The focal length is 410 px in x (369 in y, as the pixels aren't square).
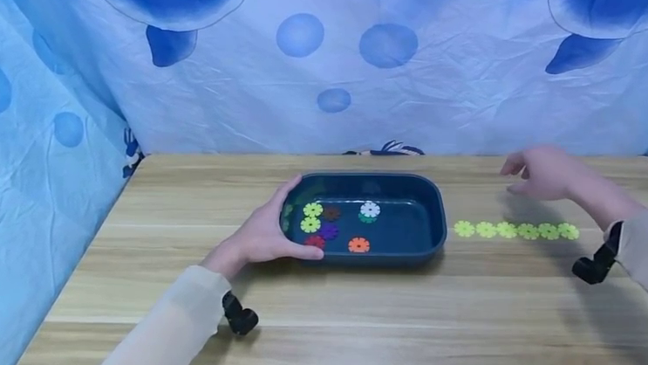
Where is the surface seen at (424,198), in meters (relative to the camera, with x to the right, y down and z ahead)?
(0.173, 0.030, 0.692)

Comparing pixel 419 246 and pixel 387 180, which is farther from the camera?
pixel 387 180

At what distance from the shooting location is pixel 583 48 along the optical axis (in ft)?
1.843

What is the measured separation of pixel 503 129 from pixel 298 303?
0.479 meters

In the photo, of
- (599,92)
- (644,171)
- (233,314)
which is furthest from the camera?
(644,171)

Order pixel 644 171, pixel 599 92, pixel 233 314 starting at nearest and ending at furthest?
pixel 233 314 → pixel 599 92 → pixel 644 171

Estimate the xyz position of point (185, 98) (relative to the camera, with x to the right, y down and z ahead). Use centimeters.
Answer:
(-24.1, -16.4, 71.0)

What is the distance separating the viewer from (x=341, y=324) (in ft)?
1.880

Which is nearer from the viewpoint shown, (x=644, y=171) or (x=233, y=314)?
(x=233, y=314)

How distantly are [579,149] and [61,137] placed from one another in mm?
881

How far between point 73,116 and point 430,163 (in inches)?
24.16

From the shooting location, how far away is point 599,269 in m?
0.440

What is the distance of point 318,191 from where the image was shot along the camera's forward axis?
2.359ft

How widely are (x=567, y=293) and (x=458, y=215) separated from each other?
0.635 feet

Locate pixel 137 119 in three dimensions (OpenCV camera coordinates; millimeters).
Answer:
(-348, -133, 776)

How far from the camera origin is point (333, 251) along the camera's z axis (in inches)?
25.23

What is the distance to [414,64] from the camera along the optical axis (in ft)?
2.013

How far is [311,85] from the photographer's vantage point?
66.3cm

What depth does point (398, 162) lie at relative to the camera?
30.53 inches

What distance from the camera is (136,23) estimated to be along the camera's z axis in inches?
23.37

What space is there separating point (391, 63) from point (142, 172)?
1.720 feet

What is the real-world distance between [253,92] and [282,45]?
4.75 inches

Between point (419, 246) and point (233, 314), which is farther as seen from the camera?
point (419, 246)
